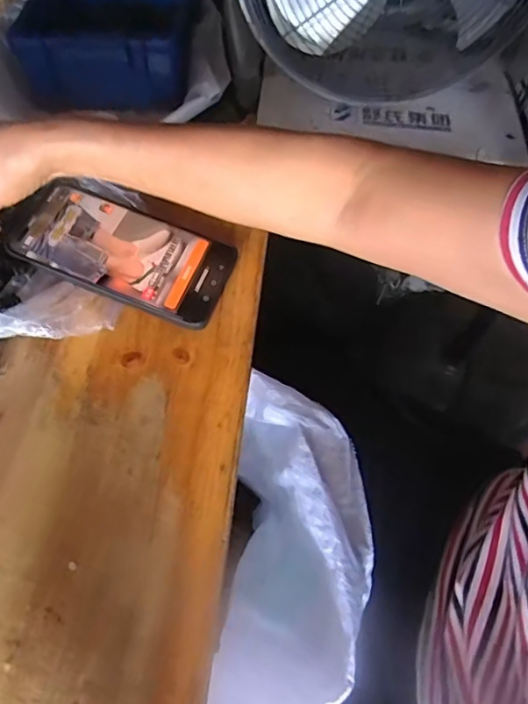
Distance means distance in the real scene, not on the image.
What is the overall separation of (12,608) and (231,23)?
2.921ft

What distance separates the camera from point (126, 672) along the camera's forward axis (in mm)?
295

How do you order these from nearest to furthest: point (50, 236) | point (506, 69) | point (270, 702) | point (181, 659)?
point (181, 659) → point (50, 236) → point (270, 702) → point (506, 69)

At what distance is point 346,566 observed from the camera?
45.9 centimetres

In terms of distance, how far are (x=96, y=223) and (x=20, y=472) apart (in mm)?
192

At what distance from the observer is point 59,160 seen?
1.136 feet

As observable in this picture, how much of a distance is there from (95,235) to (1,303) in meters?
0.085

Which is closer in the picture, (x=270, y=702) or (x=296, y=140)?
(x=296, y=140)

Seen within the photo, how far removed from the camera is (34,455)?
34.6 centimetres

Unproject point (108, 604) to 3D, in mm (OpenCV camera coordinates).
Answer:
(-88, 137, 310)

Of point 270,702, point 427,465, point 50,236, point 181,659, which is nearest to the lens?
point 181,659

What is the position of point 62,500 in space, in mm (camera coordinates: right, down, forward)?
(-124, 88, 333)

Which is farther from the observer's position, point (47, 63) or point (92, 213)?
point (47, 63)

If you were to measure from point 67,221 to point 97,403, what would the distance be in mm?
148

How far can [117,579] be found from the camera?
0.315 metres

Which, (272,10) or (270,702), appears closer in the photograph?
(270,702)

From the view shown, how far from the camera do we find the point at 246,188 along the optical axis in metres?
0.346

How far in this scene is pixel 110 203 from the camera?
41.7 centimetres

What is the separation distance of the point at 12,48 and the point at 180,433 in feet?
2.544

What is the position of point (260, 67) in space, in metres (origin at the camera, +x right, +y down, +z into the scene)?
(-0.009, -0.506, 0.892)

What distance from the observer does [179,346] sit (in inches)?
15.36

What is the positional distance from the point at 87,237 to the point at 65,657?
27.3cm

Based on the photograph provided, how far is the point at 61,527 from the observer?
0.326 m
